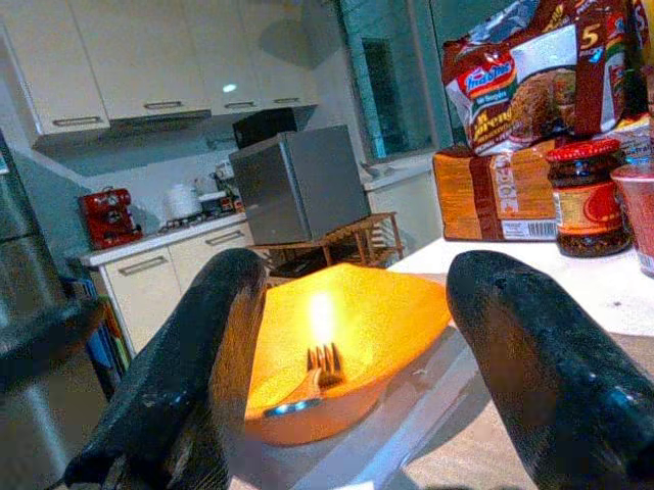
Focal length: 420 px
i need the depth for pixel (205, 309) Approx. 71 millimeters
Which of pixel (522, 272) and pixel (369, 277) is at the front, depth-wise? Pixel (522, 272)
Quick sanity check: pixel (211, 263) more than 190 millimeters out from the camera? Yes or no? No
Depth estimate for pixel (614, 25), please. Approx. 388 millimeters
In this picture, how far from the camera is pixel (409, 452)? Approx. 202 millimeters
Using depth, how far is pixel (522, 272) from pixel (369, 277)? Approx. 245 millimeters
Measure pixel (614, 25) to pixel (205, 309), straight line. Approx. 479 millimeters
